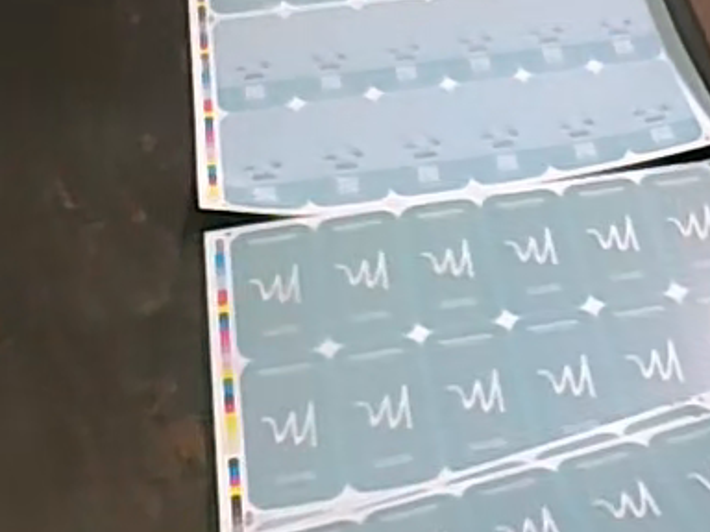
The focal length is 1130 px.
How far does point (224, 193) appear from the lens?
0.759 meters

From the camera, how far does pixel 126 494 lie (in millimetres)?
655

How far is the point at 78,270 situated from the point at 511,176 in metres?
0.285

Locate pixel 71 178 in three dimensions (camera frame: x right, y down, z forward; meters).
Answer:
(-0.186, -0.060, 0.780)

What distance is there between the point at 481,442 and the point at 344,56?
1.054ft

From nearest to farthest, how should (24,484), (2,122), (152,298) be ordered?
(24,484) < (152,298) < (2,122)

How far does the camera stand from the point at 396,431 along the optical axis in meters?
0.664

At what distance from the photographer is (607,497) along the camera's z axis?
607 millimetres

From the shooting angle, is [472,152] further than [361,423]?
Yes

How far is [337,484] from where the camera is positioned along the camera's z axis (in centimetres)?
64.7

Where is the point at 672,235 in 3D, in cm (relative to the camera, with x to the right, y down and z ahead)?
(20.8, -1.9, 72.0)

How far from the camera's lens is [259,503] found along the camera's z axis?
645mm

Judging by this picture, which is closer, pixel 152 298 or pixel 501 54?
pixel 152 298

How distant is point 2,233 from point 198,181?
12.6 centimetres

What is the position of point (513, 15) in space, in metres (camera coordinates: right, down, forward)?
(0.121, -0.191, 0.842)

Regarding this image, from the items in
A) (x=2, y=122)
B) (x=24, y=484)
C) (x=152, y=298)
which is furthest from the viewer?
(x=2, y=122)

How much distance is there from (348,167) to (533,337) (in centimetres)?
17.6

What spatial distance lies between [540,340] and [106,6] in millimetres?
423

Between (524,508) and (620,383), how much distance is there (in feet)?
0.346

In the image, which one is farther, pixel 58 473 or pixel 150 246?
pixel 150 246

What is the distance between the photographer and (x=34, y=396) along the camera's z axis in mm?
691

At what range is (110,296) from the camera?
730 millimetres

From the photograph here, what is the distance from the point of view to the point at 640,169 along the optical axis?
0.751 m
